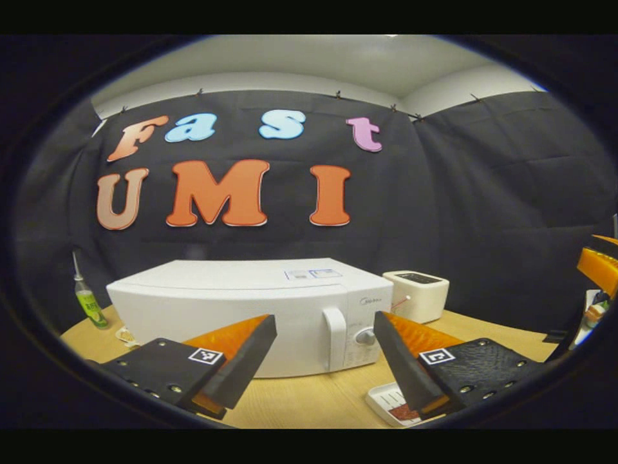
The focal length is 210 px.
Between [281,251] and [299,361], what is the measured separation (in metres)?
0.514

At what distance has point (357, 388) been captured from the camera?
22.3cm

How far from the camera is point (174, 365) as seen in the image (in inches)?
2.13

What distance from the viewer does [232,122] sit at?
72.6 centimetres

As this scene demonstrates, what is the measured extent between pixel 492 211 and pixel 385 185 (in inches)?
20.01

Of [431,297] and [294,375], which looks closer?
[294,375]

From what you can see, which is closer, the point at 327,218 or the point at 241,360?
the point at 241,360

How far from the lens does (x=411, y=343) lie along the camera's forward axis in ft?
0.282

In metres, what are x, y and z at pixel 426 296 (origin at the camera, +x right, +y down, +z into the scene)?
(0.278, 0.172, 0.409)

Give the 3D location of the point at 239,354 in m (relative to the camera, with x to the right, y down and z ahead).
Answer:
(-0.035, 0.069, 0.081)

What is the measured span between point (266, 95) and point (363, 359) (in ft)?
3.821

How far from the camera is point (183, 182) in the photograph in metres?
0.653

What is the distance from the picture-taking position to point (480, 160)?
60.4 centimetres

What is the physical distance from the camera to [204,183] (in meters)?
0.676

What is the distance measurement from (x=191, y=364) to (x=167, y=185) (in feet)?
2.631

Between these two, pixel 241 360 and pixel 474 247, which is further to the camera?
pixel 474 247

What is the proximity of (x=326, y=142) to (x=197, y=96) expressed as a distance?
72.6 cm

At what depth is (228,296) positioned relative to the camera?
0.225 m

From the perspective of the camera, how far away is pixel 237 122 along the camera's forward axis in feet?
2.405

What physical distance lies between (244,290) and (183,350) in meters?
0.184

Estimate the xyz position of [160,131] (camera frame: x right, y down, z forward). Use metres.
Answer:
(-0.671, -0.512, 0.635)

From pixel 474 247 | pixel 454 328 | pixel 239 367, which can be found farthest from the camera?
pixel 474 247

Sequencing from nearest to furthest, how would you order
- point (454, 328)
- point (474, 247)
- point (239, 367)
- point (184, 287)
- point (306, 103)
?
point (239, 367) → point (184, 287) → point (454, 328) → point (474, 247) → point (306, 103)
